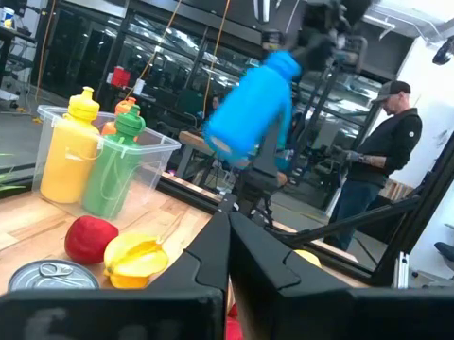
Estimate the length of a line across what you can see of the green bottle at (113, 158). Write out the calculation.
Actual span ≈ 6.7 cm
Edge pixels: (99, 154), (136, 167)
Span in the image = √((136 − 99)² + (167 − 154)²) = 39 px
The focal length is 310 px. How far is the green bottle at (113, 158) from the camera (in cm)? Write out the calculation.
Depth = focal length × actual span ÷ span in the image = 310 × 6.7 ÷ 39 = 53.3 cm
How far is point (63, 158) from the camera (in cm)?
49.0
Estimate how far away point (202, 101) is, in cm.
463.6
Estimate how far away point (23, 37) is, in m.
3.798
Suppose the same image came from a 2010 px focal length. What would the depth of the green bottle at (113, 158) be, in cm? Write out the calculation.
Depth = focal length × actual span ÷ span in the image = 2010 × 6.7 ÷ 39 = 345.3 cm
